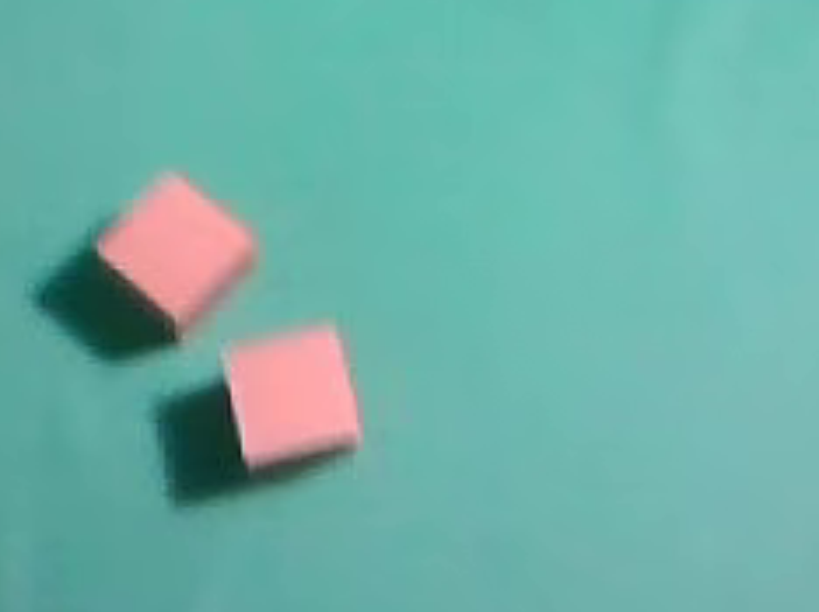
**Question:** How wide does the hand have to open to take the cube located at 176,246, in cm? Return JSON.
**Answer:** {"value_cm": 3.4}

**Question:** Estimate how far from the lens the cube located at 176,246 is. (Unit: cm) Return JSON.
**Answer:** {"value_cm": 45.1}

